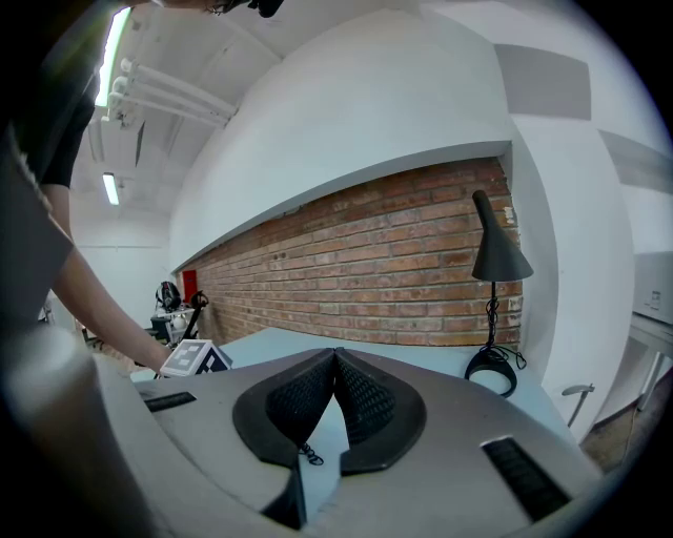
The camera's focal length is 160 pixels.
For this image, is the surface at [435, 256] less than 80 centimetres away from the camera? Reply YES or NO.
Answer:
YES
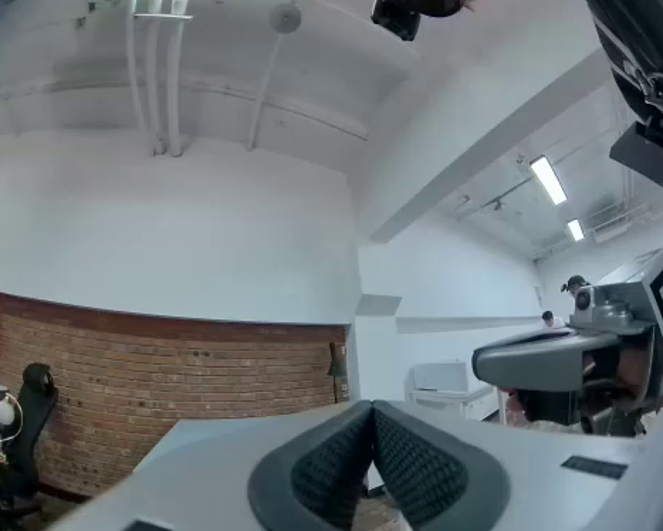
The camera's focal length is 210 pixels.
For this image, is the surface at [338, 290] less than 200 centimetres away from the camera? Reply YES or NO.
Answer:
YES
